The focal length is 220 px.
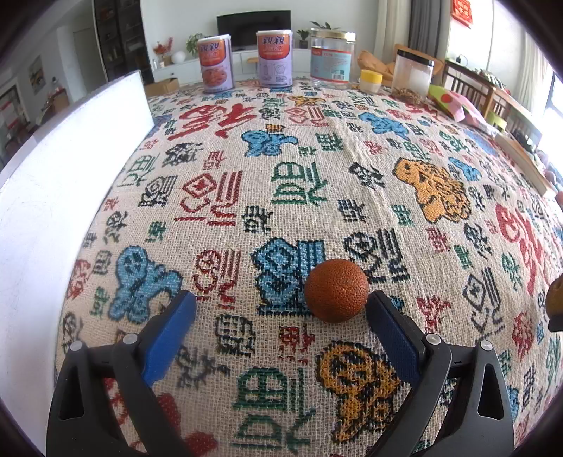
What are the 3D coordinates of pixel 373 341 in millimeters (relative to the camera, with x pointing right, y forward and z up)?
(49, 95, -57)

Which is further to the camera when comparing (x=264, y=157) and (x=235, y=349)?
(x=264, y=157)

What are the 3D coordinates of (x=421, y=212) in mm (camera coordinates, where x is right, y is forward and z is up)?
(114, 147, 16)

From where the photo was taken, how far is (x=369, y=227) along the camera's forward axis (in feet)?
0.454

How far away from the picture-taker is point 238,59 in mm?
1891

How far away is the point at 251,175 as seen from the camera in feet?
0.571

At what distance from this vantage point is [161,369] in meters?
0.061

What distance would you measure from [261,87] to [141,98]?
22.0 cm

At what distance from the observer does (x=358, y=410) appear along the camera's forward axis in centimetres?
7.3

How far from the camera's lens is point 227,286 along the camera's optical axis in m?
0.117

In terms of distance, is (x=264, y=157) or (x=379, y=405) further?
(x=264, y=157)

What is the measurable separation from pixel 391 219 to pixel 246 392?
0.142m

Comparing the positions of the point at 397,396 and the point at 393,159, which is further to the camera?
the point at 393,159

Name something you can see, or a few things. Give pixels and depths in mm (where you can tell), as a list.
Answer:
- patterned tablecloth [282, 176]: 173 mm
- yellow-lidded pot [371, 81]: 313 mm
- black-lidded container [412, 76]: 285 mm
- small orange fruit [336, 290]: 89 mm
- white board [70, 169]
- clear jar [331, 58]

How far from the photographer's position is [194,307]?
0.337 ft

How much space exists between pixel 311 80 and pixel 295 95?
9.3 cm

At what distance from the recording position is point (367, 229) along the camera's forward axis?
0.138 metres

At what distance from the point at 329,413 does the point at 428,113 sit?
0.480 metres
